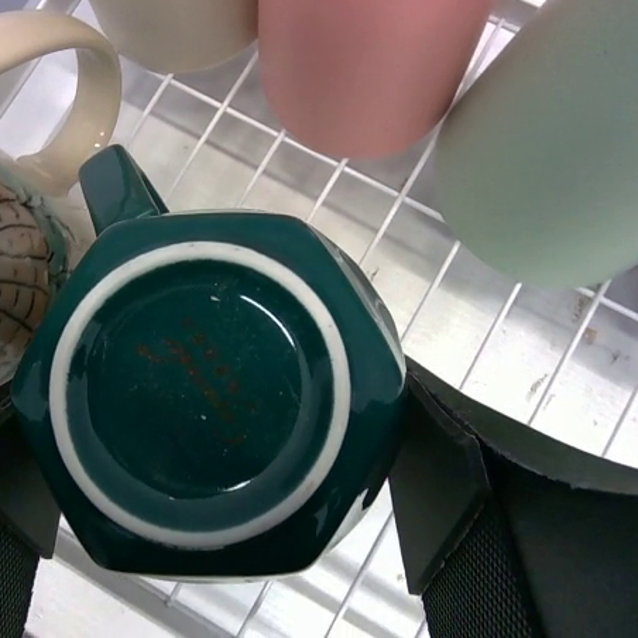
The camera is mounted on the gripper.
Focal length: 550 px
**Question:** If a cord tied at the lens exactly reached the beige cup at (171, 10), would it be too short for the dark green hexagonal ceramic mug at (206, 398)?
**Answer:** no

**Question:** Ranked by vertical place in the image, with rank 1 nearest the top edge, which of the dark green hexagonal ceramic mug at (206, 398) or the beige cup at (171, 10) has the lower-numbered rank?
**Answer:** the beige cup

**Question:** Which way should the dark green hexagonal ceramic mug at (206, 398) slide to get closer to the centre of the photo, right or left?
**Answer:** right

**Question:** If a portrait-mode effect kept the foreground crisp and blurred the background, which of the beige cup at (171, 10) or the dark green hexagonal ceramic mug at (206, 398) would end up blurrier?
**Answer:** the beige cup

